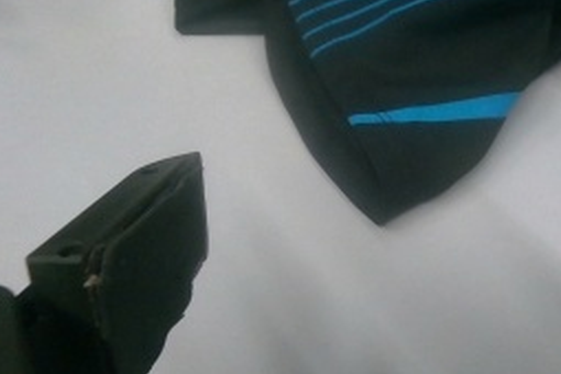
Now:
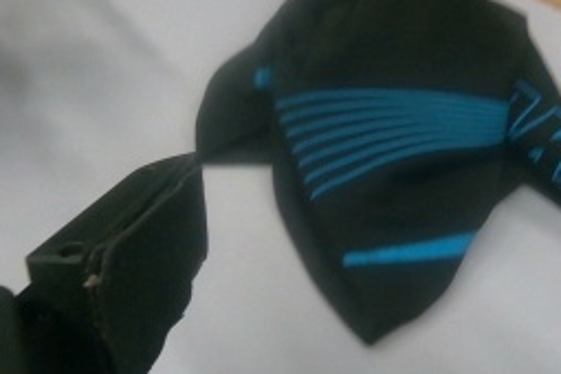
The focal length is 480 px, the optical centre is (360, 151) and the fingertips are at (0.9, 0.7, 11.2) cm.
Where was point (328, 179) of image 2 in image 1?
[332, 34]
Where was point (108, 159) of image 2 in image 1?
[73, 44]
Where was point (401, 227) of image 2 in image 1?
[423, 84]
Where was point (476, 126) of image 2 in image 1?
out of view
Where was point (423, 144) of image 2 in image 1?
out of view
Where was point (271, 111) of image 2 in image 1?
out of view
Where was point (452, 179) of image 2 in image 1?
[488, 30]
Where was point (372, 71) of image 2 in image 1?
out of view
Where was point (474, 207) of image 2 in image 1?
[516, 66]
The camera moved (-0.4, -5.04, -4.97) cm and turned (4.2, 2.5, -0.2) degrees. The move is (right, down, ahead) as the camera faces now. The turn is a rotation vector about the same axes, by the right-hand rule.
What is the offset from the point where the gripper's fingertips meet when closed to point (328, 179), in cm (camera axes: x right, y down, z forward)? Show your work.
Match in image 1: (332, 34)
Lens distortion: small
Without the rotation = (332, 34) rotated by (-4.2, -2.5, 0.2) degrees = (312, 70)
Parallax in y = 70 − 179 = -109 px
Pixels from centre = 70 − 151 = -81 px
Depth = (focal length × move down − pixels from centre × move ahead) ÷ parallax = (480 × (-5.04) − (-81) × (-4.97)) ÷ (-109) = (-2419.2 − 402.57) ÷ (-109) = -2821.77 ÷ (-109) = 25.9 cm
Right of the camera = (x − centre x) × depth ÷ focal length = (328 − 360) × 25.9 ÷ 480 = -1.7 cm
Down from the camera = (y − centre y) × depth ÷ focal length = (179 − 151) × 25.9 ÷ 480 = 1.5 cm
Offset = (right, down, depth) − fingertips = (-1.7, 1.5, 25.9) − (0.9, 0.7, 11.2) = (-2.6, 0.8, 14.7) cm
Between the fingers? no
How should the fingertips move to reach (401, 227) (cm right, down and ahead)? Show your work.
Match in image 1: (423, 84)
Lens distortion: small
Without the rotation = (423, 84) rotated by (-4.2, -2.5, 0.2) degrees = (402, 120)
Parallax in y = 120 − 227 = -107 px
Pixels from centre = 120 − 151 = -31 px
Depth = (focal length × move down − pixels from centre × move ahead) ÷ parallax = (480 × (-5.04) − (-31) × (-4.97)) ÷ (-107) = (-2419.2 − 154.07) ÷ (-107) = -2573.27 ÷ (-107) = 24.0 cm
Right of the camera = (x − centre x) × depth ÷ focal length = (401 − 360) × 24.0 ÷ 480 = 2.0 cm
Down from the camera = (y − centre y) × depth ÷ focal length = (227 − 151) × 24.0 ÷ 480 = 3.8 cm
Offset = (right, down, depth) − fingertips = (2.0, 3.8, 24.0) − (0.9, 0.7, 11.2) = (1.1, 3.1, 12.8) cm
Between the fingers? no
